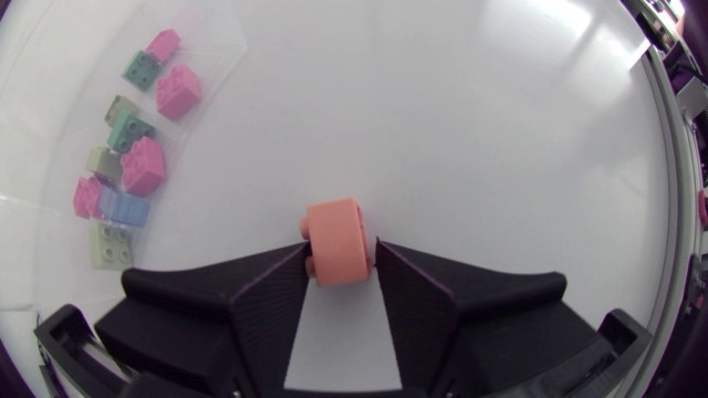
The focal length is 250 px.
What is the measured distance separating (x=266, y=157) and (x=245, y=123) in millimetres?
31

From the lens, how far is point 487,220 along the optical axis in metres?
0.110

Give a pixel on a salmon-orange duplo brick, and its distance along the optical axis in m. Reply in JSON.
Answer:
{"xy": [336, 240], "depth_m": 0.090}

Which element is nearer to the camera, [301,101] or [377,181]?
[377,181]

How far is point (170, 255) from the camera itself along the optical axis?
0.432 feet

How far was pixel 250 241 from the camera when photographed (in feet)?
0.414

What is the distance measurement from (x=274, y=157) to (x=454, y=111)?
10.4 cm

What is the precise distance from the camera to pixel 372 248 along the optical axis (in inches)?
4.56

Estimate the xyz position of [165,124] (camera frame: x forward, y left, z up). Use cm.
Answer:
(16.2, 14.4, 4.5)

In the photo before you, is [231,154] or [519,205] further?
[231,154]

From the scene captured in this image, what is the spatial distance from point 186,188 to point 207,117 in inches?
2.04

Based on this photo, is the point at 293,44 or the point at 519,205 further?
the point at 293,44

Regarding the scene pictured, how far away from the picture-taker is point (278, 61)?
6.21 inches

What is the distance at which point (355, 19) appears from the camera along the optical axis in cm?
15.9

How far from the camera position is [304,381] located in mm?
101

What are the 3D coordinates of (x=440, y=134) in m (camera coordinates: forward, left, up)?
(0.125, -0.052, 0.025)

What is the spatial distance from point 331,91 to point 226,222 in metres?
0.099

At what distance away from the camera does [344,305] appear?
0.362 ft
